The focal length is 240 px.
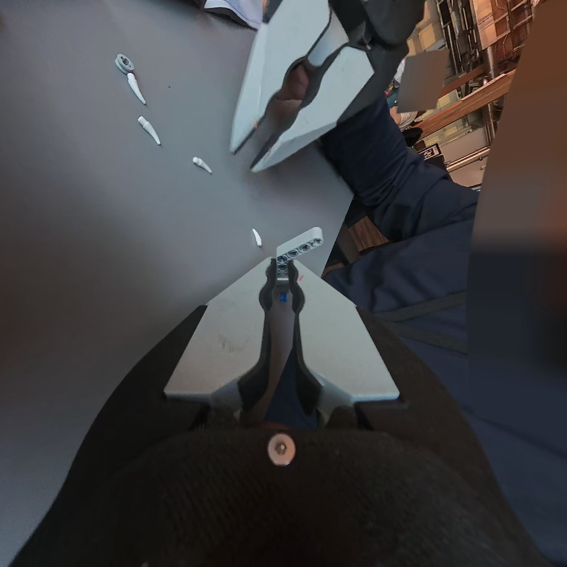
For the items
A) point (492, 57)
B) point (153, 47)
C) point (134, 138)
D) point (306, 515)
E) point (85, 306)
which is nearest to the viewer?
point (306, 515)

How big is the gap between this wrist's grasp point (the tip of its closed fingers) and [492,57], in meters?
7.75

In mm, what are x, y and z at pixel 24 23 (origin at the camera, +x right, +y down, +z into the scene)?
(-101, -101, 93)

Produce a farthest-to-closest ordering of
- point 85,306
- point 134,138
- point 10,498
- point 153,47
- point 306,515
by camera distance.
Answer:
point 153,47 → point 134,138 → point 85,306 → point 10,498 → point 306,515

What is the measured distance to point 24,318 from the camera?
0.07 metres

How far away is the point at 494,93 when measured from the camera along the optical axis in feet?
9.06

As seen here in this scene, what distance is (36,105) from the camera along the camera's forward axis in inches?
3.51

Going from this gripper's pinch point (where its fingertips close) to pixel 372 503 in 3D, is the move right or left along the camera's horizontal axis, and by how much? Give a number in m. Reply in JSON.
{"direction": "right", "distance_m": 0.016}

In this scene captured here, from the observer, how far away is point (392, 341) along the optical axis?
3.14 inches

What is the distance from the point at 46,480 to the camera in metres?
0.07

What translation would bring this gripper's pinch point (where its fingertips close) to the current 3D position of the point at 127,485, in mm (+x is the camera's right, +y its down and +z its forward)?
(-29, 53, -108)

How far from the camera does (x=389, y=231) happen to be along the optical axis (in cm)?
46.4

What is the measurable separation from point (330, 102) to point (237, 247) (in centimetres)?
10.9

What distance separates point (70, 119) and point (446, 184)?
473mm

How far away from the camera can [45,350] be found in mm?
75

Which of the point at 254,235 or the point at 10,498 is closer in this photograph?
the point at 10,498

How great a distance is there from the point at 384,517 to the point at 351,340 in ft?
0.15

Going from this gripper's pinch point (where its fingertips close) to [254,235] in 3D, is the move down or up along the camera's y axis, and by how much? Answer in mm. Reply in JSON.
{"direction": "up", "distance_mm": 20}

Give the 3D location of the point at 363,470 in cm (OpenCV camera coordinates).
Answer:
(1.6, 3.7, 4.7)

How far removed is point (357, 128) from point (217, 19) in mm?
193

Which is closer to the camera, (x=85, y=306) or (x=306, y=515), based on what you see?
(x=306, y=515)

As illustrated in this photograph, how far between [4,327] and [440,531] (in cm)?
11.5

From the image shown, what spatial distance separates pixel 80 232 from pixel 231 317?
0.07m

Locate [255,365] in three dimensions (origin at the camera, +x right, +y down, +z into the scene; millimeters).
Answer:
(-8, 25, 71)

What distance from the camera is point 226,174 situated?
16.8cm

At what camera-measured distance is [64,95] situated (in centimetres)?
9.8

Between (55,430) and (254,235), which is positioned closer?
(55,430)
